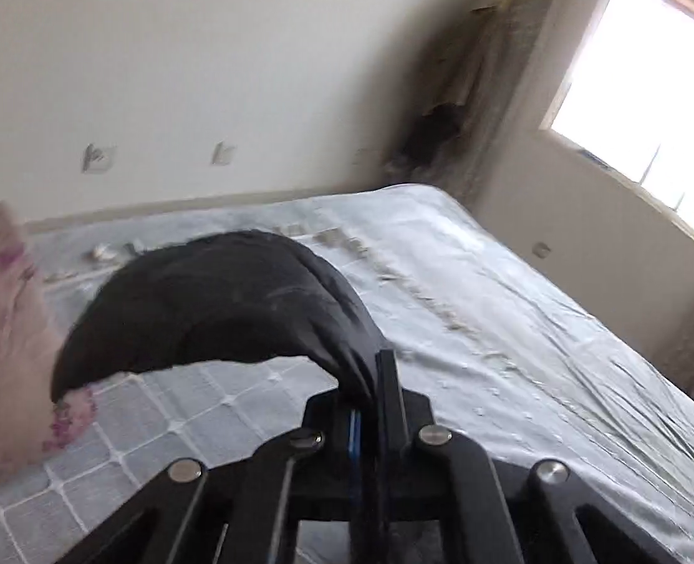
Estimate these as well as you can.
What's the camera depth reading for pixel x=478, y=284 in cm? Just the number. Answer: 93
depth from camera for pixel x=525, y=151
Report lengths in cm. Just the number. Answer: 208
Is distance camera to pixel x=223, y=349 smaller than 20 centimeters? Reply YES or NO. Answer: YES
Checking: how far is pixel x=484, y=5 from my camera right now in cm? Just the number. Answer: 178
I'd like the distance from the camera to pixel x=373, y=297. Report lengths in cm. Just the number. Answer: 69
